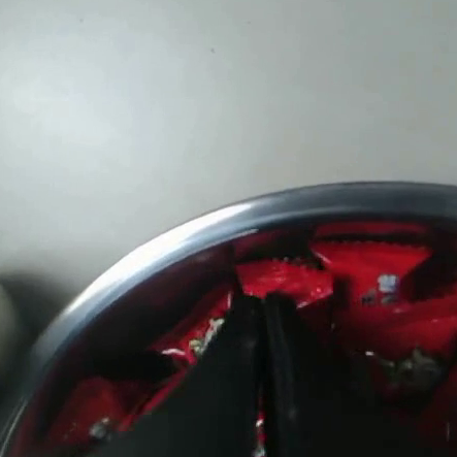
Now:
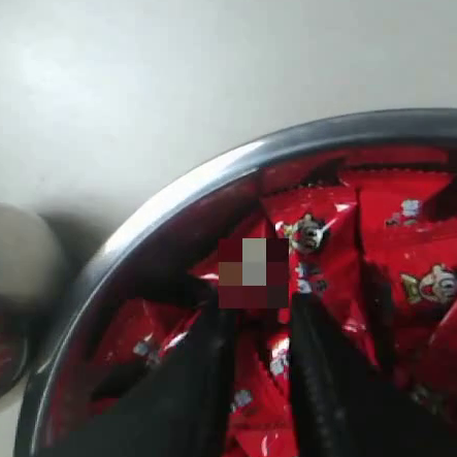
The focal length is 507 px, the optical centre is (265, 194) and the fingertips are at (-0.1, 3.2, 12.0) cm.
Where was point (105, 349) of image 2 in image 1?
[59, 431]
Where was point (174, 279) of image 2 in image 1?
[134, 355]
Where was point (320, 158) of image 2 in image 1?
[295, 228]
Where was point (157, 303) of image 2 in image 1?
[116, 382]
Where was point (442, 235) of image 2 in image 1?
[421, 317]
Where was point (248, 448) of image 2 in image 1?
out of view
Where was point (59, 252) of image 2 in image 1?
[14, 317]
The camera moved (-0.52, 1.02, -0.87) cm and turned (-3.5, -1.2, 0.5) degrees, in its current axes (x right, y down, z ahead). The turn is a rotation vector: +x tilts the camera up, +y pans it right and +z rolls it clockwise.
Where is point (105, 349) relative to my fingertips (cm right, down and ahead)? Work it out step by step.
Same point in image 1: (59, 431)
Lens distortion: small
With the camera's turn undone = (59, 431) rotated by (3.5, 1.2, -0.5) degrees = (78, 394)
Disparity in y = 394 − 349 = 45 px
Pixels from centre = 394 − 194 = 200 px
Depth = (focal length × move down − pixels from centre × move ahead) ÷ disparity = (507 × 1.02 − 200 × (-0.87)) ÷ 45 = (517.14 − (-174)) ÷ 45 = 691.14 ÷ 45 = 15.4 cm
Right of the camera = (x − centre x) × depth ÷ focal length = (105 − 265) × 15.4 ÷ 507 = -4.9 cm
Down from the camera = (y − centre y) × depth ÷ focal length = (349 − 194) × 15.4 ÷ 507 = 4.7 cm
Offset = (right, down, depth) − fingertips = (-4.9, 4.7, 15.4) − (-0.1, 3.2, 12.0) = (-4.8, 1.5, 3.4) cm
Would the fingertips close on that exact spot? no
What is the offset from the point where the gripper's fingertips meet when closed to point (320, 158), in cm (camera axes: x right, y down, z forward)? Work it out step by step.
Same point in image 1: (295, 228)
Lens distortion: small
With the camera's turn undone = (295, 228) rotated by (3.5, 1.2, -0.5) degrees = (306, 197)
Disparity in y = 197 − 158 = 39 px
Pixels from centre = 197 − 194 = 3 px
Depth = (focal length × move down − pixels from centre × move ahead) ÷ disparity = (507 × 1.02 − 3 × (-0.87)) ÷ 39 = (517.14 − (-2.61)) ÷ 39 = 519.75 ÷ 39 = 13.3 cm
Right of the camera = (x − centre x) × depth ÷ focal length = (320 − 265) × 13.3 ÷ 507 = 1.4 cm
Down from the camera = (y − centre y) × depth ÷ focal length = (158 − 194) × 13.3 ÷ 507 = -0.9 cm
Offset = (right, down, depth) − fingertips = (1.4, -0.9, 13.3) − (-0.1, 3.2, 12.0) = (1.5, -4.1, 1.3) cm
Would the fingertips close on that exact spot? no
